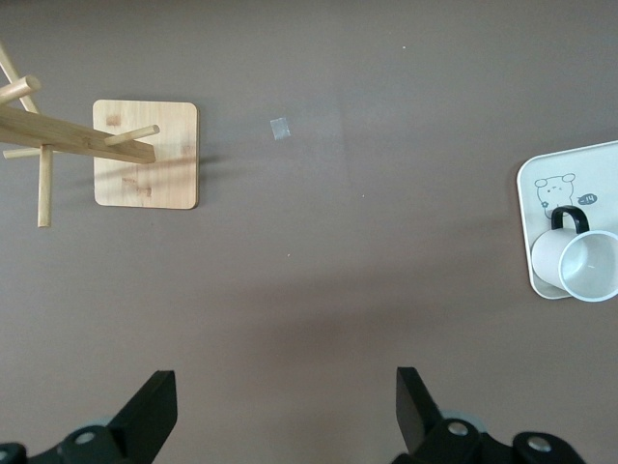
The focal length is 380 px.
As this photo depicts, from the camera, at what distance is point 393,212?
0.574 metres

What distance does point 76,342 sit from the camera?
0.618 meters

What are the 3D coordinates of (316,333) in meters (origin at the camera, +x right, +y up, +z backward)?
(0.007, -0.155, -0.599)

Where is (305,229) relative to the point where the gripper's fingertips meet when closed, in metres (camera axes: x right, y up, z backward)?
(0.000, 0.073, -0.418)

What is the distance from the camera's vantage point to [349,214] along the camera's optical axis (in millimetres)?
577

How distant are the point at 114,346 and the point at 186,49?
48.7 centimetres

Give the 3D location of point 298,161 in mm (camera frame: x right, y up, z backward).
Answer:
(-20, 113, -571)

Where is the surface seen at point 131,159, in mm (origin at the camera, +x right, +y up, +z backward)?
(-253, 107, -522)

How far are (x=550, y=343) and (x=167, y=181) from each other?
2.139 ft

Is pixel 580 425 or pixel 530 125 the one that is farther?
pixel 580 425

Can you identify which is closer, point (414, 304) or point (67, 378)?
point (414, 304)

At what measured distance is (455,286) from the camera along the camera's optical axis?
58.2 cm

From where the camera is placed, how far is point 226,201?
583 millimetres

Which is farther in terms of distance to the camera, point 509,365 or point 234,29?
point 509,365

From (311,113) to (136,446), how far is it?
1.686ft

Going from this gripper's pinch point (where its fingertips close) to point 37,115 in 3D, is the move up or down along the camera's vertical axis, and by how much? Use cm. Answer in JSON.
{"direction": "up", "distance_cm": 17.3}

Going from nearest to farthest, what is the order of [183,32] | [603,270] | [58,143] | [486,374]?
[58,143] < [603,270] < [183,32] < [486,374]

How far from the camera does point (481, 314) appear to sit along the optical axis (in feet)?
1.920

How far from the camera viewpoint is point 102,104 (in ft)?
1.855

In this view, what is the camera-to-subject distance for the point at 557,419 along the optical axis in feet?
1.962

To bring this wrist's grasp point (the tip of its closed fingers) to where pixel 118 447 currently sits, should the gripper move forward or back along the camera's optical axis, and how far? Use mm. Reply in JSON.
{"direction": "back", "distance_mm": 60}

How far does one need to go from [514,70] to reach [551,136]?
11.3 centimetres

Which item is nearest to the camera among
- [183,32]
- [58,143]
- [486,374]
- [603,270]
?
[58,143]

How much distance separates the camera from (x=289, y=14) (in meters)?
0.549

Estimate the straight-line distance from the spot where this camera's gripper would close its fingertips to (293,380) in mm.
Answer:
478

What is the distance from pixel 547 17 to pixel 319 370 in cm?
62.9

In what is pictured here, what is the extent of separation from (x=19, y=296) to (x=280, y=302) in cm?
43.4
